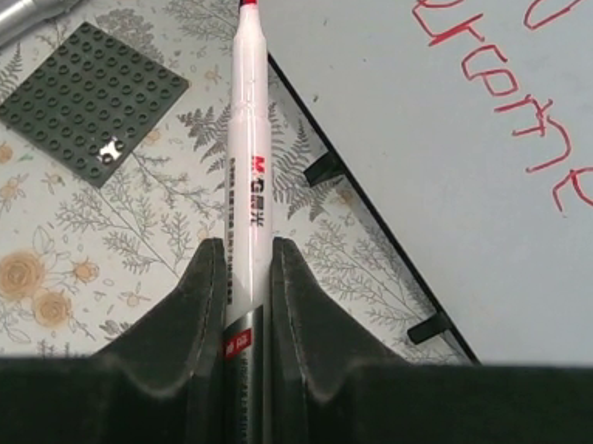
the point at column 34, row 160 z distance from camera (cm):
52.1
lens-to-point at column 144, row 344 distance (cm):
8.2
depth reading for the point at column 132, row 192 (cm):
51.4
